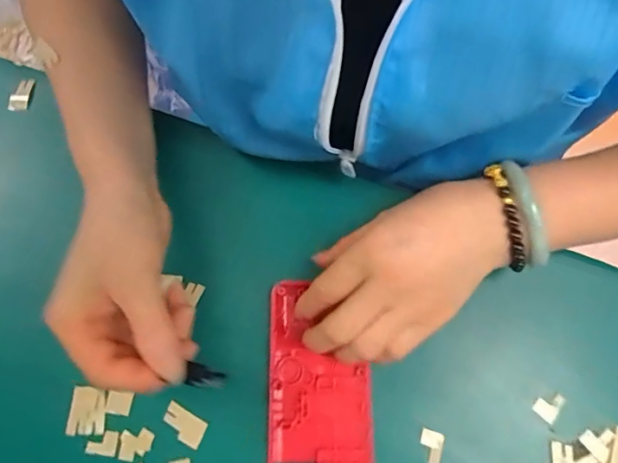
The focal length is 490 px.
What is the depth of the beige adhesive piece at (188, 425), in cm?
30.5
